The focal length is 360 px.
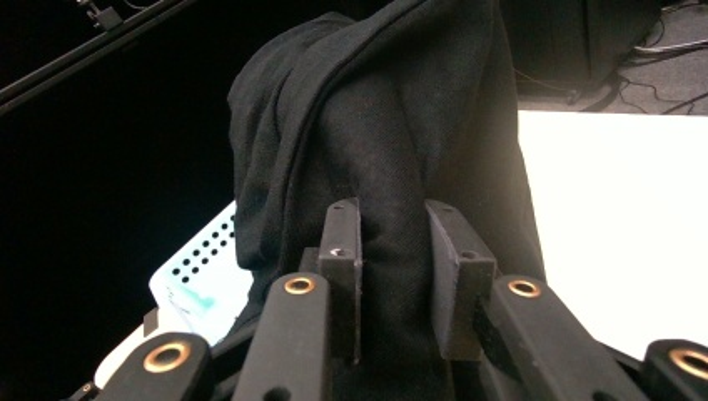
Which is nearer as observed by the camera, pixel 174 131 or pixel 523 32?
pixel 174 131

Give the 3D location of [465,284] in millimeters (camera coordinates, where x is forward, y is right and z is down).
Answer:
(72, 22, 17)

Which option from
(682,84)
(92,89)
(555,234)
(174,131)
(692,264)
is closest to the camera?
(692,264)

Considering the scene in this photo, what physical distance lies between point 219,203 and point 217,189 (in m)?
0.041

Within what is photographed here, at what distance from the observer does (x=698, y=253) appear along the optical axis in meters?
0.259

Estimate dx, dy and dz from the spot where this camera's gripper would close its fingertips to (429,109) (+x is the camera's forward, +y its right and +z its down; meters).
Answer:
(0.001, 0.015, -0.035)

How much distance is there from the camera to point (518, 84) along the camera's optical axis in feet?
5.492

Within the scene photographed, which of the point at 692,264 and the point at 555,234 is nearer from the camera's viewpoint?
the point at 692,264

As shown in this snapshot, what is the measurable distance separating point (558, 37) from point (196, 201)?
1493mm

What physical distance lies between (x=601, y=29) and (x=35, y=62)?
183.6 cm

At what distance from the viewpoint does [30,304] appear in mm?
888

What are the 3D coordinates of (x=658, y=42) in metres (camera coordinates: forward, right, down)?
(1.671, 1.414, -0.730)

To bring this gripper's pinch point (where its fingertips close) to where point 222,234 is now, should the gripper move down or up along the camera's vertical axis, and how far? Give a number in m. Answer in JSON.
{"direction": "down", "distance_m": 0.037}

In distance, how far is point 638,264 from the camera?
0.270 m

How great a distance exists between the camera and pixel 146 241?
39.35 inches

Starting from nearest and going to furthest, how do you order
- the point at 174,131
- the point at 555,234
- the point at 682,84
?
the point at 555,234, the point at 174,131, the point at 682,84

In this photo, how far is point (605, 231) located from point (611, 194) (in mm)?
44

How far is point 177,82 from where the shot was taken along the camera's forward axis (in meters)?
0.943

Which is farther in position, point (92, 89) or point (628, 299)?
point (92, 89)

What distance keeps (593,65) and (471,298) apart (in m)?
1.797

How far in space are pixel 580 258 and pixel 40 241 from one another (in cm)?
109.4

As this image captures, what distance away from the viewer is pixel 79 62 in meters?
0.809

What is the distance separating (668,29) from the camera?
1.717 meters

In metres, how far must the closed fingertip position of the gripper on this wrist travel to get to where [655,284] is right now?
0.256

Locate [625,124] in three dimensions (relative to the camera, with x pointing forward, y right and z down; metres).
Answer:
(0.381, 0.288, -0.080)

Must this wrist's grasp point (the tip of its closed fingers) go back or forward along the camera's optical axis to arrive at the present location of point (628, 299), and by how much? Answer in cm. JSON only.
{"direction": "forward", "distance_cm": 14.4}

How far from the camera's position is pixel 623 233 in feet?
0.963
